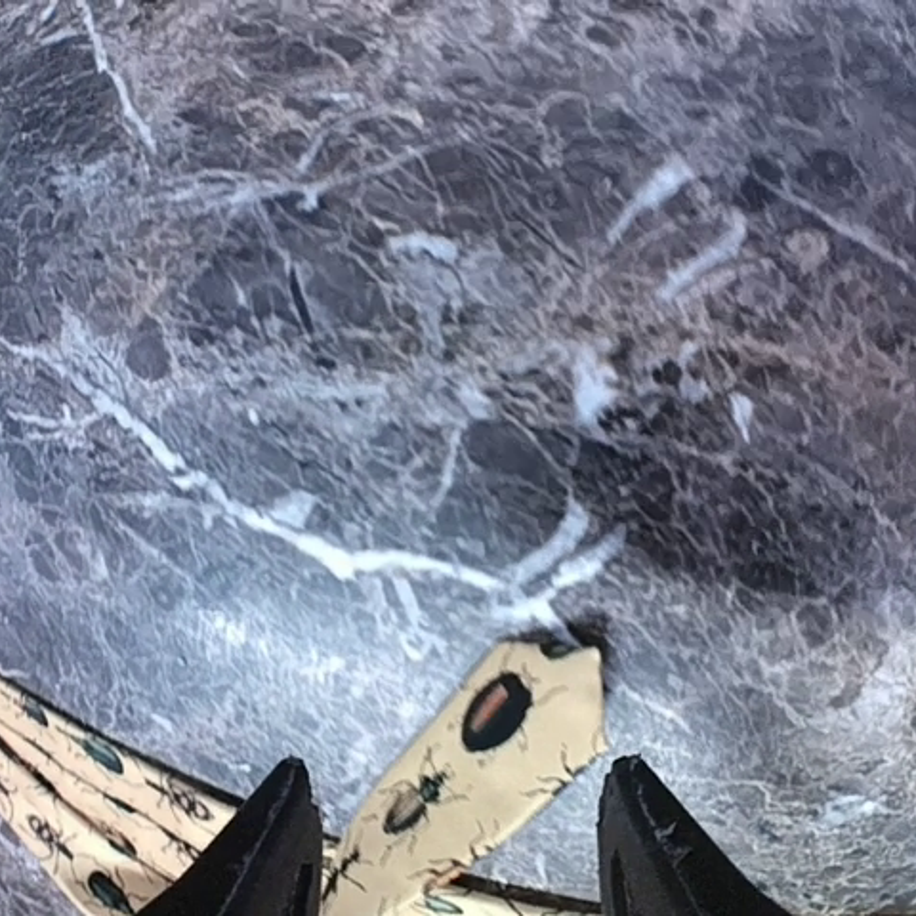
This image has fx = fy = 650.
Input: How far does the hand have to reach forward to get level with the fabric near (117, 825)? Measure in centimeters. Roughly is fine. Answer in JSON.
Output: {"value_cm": 5}
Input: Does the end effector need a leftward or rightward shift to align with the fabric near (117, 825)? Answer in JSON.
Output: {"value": "left"}
